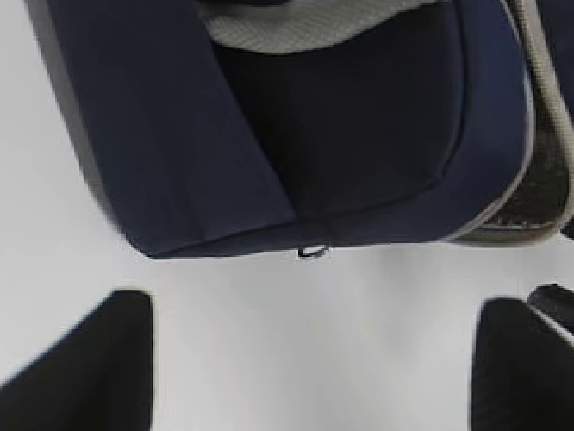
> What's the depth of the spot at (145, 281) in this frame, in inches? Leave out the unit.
15.6
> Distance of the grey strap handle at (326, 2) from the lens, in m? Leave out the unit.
0.253
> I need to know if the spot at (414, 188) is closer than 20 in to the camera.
yes
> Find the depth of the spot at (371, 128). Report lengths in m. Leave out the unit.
0.257
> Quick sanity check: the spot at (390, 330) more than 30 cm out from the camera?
yes
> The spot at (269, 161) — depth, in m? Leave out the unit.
0.297
